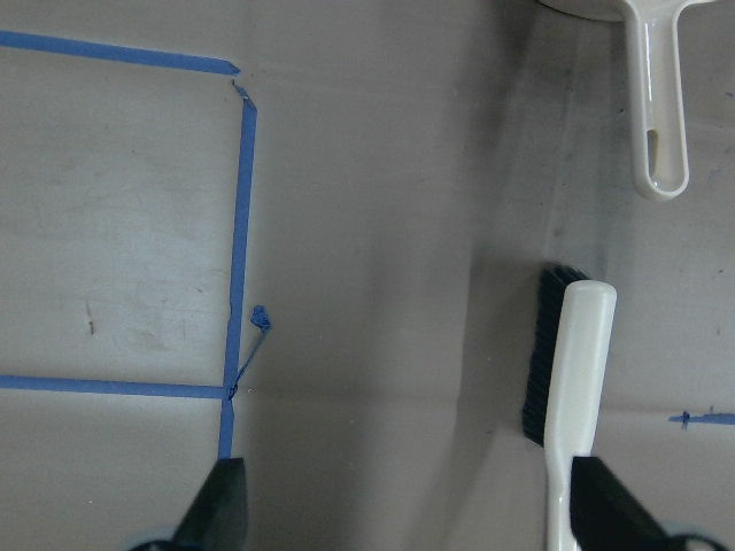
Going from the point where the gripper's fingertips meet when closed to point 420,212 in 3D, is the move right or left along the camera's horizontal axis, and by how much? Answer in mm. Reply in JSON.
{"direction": "right", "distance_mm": 25}

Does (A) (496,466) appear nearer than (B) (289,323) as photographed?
No

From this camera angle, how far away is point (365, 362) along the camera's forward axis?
0.419 m

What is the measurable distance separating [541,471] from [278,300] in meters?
0.266

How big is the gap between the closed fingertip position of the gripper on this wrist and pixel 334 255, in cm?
25.7

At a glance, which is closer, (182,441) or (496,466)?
(182,441)

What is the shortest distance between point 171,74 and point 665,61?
326mm

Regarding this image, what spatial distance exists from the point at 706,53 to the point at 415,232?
0.270 meters

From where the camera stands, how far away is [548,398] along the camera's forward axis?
434mm

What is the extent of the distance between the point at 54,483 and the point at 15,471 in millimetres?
29

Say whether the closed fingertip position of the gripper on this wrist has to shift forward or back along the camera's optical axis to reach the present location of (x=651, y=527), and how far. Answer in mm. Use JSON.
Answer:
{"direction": "back", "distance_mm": 49}

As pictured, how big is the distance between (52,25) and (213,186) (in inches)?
5.80

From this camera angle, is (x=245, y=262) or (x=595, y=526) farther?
(x=245, y=262)

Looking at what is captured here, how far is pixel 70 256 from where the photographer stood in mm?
380

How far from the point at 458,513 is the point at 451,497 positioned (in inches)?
0.65

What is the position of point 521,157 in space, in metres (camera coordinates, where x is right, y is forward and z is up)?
(0.115, 0.410, 0.090)

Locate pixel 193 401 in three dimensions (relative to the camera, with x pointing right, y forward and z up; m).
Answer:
(-0.137, 0.407, -0.097)

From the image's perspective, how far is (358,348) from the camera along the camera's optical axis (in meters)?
0.417

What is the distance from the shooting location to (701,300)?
0.447 m

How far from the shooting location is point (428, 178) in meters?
0.403

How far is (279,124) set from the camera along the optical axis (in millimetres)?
384

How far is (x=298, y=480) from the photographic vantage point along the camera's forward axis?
0.427 meters

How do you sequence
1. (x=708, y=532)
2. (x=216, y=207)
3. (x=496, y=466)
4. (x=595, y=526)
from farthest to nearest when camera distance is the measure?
(x=708, y=532) → (x=496, y=466) → (x=216, y=207) → (x=595, y=526)

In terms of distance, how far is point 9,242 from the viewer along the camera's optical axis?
0.374 m

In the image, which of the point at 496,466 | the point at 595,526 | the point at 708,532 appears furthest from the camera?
the point at 708,532

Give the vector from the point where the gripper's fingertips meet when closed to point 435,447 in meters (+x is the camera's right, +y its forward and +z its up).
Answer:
(0.040, 0.277, -0.083)

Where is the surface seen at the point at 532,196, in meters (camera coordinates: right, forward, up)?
(0.125, 0.415, 0.061)
